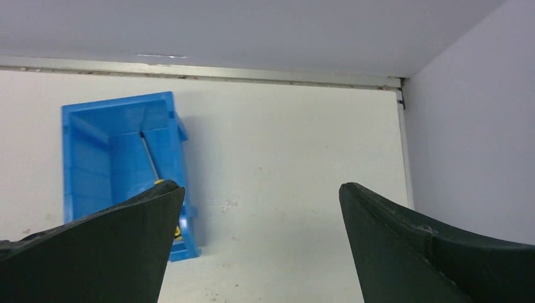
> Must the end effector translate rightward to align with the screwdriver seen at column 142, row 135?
No.
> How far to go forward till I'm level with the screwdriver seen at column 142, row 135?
~0.250 metres.
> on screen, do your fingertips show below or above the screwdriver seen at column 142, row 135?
Below.
